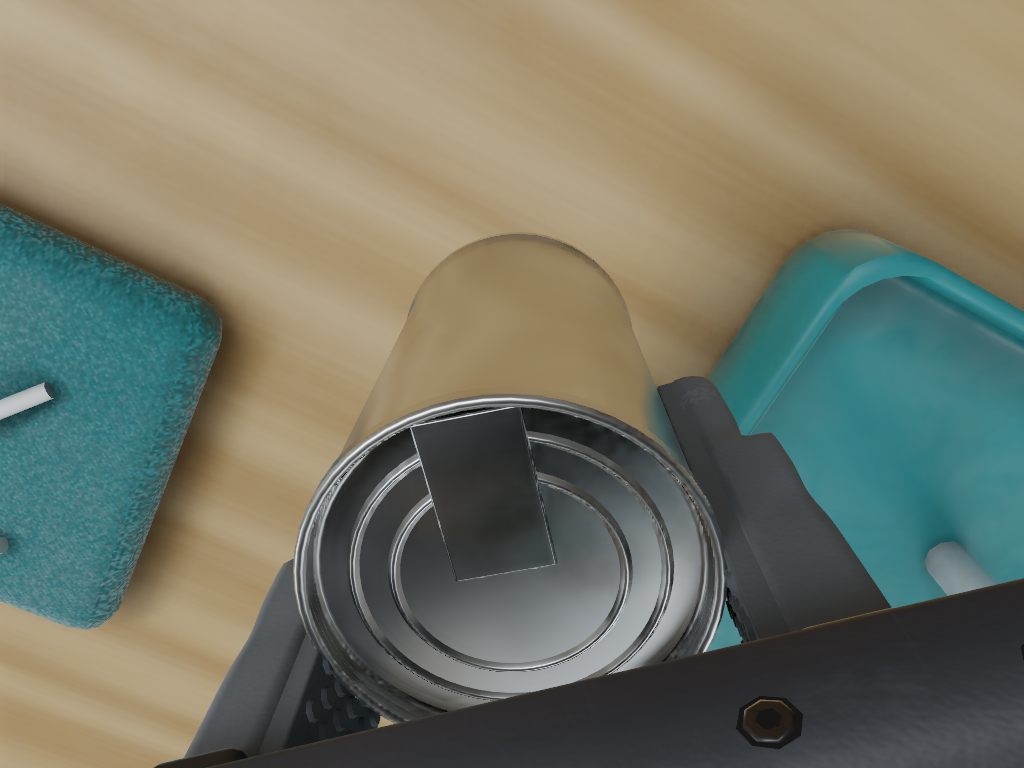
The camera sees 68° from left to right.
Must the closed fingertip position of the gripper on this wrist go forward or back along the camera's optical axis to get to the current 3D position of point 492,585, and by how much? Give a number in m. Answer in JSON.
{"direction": "back", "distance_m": 0.051}

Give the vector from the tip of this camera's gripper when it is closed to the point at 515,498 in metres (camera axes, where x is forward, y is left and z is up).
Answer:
(-0.059, 0.004, 0.002)

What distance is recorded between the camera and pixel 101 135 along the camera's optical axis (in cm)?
32.6

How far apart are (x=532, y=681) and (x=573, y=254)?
3.91 inches

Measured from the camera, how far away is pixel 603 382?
0.102 metres

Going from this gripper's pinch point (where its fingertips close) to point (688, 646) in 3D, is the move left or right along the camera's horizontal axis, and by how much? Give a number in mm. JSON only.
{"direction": "right", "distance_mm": 20}

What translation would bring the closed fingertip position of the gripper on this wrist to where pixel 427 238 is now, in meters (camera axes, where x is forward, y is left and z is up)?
(0.185, 0.043, 0.083)

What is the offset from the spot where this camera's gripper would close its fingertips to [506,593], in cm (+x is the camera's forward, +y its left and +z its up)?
(-5.1, 0.5, -1.2)

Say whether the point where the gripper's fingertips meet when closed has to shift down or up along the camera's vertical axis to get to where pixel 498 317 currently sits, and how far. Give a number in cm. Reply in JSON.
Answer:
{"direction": "up", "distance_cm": 2.7}

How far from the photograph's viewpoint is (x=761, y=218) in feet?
1.097

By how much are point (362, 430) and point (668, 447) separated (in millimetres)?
40

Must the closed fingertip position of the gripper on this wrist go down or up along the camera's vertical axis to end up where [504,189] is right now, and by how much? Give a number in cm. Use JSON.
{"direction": "up", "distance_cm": 10.3}

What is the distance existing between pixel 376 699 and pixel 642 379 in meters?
0.062

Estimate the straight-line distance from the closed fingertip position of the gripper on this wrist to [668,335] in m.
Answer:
0.216

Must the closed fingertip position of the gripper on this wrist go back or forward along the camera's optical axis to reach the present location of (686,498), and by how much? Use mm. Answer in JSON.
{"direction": "back", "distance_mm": 57}

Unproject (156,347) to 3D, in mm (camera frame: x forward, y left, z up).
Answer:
(325, 154, 16)

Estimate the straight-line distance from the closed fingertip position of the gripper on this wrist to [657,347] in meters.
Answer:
0.216

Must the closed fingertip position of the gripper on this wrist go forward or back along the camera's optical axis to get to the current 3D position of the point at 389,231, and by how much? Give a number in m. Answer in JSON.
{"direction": "forward", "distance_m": 0.184}

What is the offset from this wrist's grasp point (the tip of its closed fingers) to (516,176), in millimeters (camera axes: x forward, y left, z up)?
(174, 3, 108)

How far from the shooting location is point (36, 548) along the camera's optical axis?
36.5 cm
